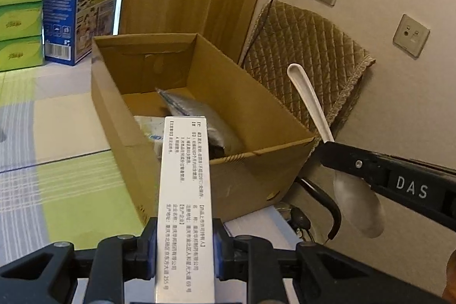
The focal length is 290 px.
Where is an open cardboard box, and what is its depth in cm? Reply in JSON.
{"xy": [153, 154], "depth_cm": 26.7}
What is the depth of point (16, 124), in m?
0.448
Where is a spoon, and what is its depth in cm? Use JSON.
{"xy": [309, 96], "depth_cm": 20.6}
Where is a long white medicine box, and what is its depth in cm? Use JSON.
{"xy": [186, 202], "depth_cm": 13.8}
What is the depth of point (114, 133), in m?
0.400
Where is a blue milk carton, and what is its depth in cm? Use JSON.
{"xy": [82, 3], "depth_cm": 54.7}
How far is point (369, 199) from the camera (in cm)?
18.3
